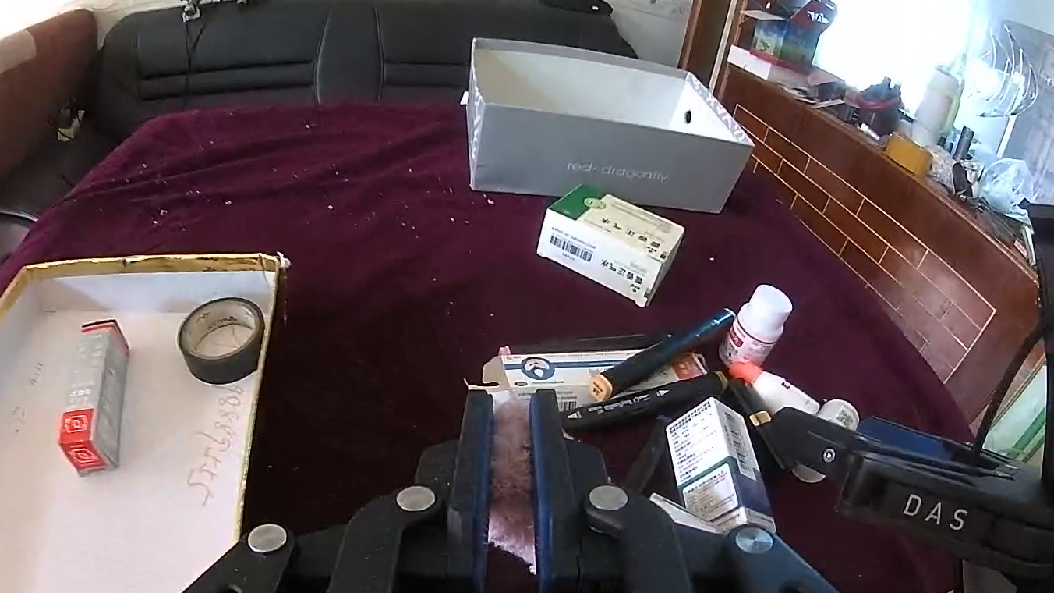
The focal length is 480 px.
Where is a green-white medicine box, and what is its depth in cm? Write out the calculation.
Pixel: (610, 242)
Edges: (547, 208), (667, 270)
Span in pixels = sqrt((667 - 547)^2 + (270 - 208)^2) = 135 px
Actual span: about 10.2 cm
Depth = focal length * actual span / span in pixels = 480 * 10.2 / 135 = 36.3 cm
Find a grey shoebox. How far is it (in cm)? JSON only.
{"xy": [603, 131], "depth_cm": 41.3}
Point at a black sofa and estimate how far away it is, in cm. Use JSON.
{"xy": [345, 46], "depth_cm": 121.4}
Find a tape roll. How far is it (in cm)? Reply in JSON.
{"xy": [221, 338], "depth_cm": 26.1}
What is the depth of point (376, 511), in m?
0.074
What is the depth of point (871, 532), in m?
0.203
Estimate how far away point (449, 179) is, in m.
0.468
